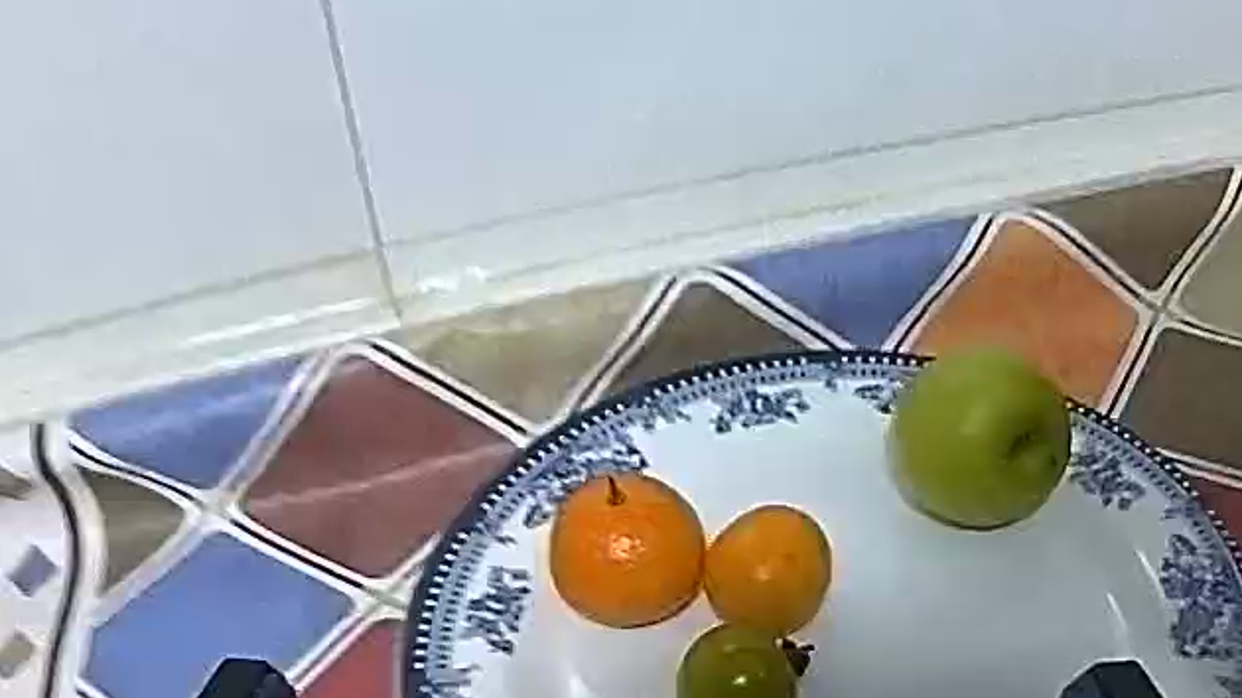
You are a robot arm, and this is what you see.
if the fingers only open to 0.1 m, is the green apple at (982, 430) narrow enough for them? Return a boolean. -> True
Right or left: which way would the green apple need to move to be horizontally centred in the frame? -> Left.
